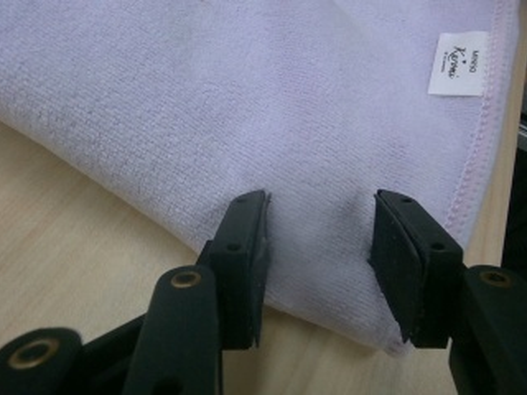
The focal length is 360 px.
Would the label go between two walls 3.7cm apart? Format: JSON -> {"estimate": true}
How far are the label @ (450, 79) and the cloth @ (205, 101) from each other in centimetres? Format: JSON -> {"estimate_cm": 11.9}
